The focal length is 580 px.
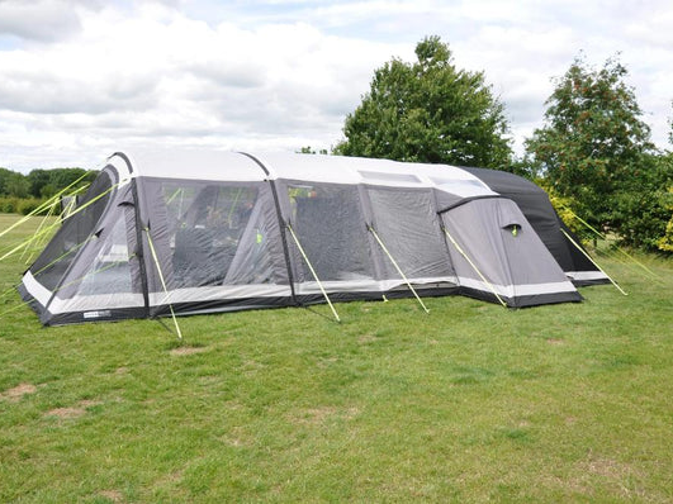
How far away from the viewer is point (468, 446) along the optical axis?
350 centimetres

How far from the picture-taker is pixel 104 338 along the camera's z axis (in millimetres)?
5664

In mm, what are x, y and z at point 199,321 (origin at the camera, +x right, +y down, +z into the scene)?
(-1513, 764, 6441)

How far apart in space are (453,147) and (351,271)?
14.3 m

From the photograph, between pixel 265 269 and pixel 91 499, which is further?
pixel 265 269

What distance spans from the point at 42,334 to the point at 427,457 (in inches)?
166

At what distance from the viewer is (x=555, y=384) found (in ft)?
15.1

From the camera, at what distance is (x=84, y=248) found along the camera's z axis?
638 cm

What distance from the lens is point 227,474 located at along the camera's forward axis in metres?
3.14

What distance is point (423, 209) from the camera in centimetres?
838

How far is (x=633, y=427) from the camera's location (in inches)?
150

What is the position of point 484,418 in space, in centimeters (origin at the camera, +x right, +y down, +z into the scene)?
(100, 112, 390)

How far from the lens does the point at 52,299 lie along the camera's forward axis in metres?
6.24

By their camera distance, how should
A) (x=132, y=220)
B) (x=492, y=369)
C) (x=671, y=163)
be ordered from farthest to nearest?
(x=671, y=163) > (x=132, y=220) > (x=492, y=369)

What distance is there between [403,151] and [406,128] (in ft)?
2.51

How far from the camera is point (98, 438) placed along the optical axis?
3.54 meters

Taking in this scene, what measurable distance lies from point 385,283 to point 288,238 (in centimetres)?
147

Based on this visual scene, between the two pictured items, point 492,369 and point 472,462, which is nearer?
point 472,462

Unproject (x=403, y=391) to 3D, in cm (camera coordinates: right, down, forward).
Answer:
(51, 106, 440)

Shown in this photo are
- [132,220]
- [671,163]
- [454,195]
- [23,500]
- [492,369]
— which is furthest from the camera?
[671,163]

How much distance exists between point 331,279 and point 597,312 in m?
3.41

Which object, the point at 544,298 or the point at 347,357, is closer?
the point at 347,357

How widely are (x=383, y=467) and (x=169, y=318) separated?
3.92m
